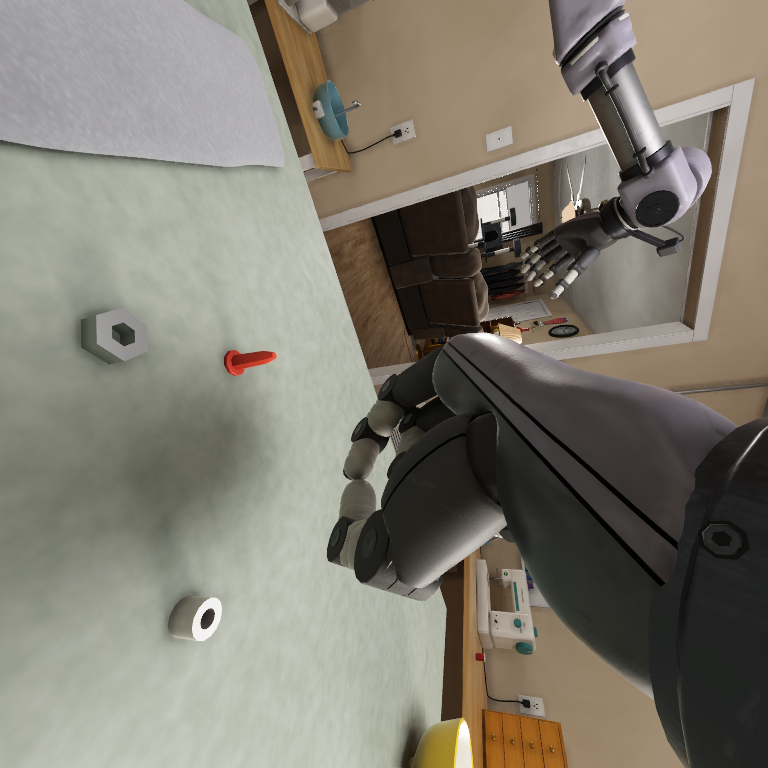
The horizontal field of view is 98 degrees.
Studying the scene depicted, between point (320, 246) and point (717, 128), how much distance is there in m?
2.09

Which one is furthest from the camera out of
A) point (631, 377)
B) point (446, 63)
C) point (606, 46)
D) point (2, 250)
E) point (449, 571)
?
point (449, 571)

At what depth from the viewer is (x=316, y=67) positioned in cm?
144.0

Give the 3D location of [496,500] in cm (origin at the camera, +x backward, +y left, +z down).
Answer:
(-7.5, -2.6, 2.6)

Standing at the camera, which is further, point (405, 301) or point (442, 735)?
point (405, 301)

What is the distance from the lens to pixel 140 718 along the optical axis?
12.9 centimetres

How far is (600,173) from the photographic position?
12.307 feet

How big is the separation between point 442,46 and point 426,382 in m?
1.96

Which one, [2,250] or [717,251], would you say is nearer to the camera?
[2,250]

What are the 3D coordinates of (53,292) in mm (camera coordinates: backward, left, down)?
(-120, 121, -33)

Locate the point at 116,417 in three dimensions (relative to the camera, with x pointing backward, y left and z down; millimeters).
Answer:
(-135, 109, 14)

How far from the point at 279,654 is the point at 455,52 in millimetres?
2053

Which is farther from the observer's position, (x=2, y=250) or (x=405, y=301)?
(x=405, y=301)

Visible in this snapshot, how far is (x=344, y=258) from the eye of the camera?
264.2 cm

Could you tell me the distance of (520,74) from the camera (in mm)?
1419

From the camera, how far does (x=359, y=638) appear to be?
30.3cm

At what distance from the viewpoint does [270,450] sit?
221 mm

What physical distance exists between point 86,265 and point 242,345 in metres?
0.09

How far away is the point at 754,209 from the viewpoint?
4.837ft

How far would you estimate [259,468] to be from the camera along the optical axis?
0.685 feet

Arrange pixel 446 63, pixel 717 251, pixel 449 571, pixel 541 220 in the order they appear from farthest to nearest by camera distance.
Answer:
pixel 541 220
pixel 449 571
pixel 717 251
pixel 446 63

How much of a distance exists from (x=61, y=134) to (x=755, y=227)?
2365mm

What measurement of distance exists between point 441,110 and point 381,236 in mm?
1994
